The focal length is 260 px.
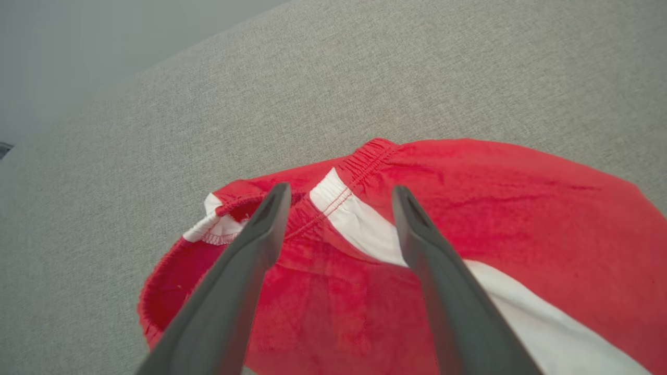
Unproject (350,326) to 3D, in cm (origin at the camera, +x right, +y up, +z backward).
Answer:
(0.9, -8.3, -14.2)

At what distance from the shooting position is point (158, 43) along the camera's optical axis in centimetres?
44.7

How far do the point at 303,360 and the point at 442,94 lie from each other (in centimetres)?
20.7

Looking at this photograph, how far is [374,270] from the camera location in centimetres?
14.8

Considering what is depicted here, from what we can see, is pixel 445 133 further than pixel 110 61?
No

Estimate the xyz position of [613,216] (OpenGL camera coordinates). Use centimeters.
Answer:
(14.1, -1.9, -12.2)

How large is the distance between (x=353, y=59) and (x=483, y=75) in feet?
0.355

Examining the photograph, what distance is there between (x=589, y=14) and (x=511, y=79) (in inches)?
4.07

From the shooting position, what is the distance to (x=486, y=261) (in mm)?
127

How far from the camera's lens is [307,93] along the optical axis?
223mm

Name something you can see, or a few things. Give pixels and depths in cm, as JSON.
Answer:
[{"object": "waistband", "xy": [367, 155], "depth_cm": 15.5}]

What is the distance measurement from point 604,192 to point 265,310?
0.194 m

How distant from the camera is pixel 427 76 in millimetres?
208

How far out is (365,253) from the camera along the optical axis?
0.142 meters

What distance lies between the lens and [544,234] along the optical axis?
0.414 ft

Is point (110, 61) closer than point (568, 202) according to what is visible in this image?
No

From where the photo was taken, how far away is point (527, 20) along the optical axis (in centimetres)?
21.1

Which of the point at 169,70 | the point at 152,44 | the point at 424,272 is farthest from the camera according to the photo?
the point at 152,44
